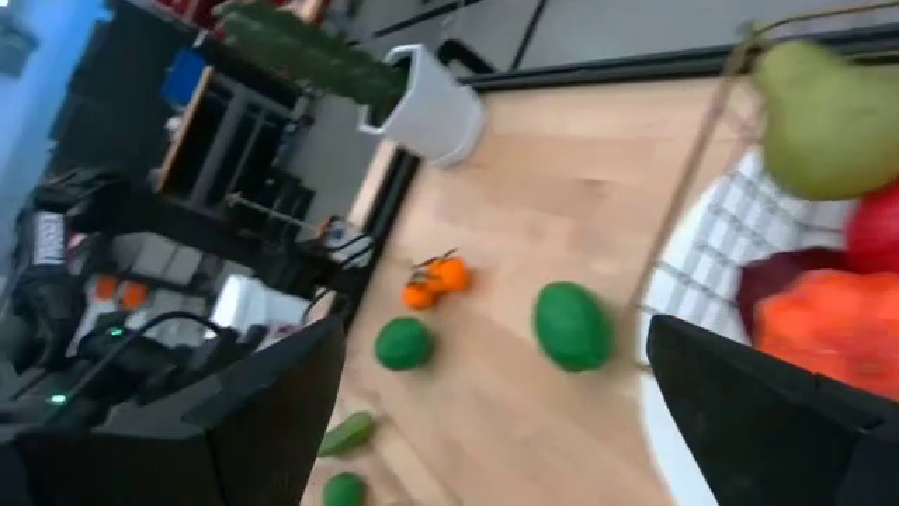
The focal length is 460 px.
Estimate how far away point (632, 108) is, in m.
0.475
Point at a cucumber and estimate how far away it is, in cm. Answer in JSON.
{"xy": [347, 436], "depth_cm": 63.1}
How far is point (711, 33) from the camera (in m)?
1.372
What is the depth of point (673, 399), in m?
0.096
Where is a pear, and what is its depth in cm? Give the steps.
Position in the image: (832, 100)
Opposite edges: (826, 49), (826, 198)
Apparent span = 198 - 49 = 149 px
Physical span ≈ 8.0 cm
Depth = focal length · physical span / apparent span = 460 · 8.0 / 149 = 24.7 cm
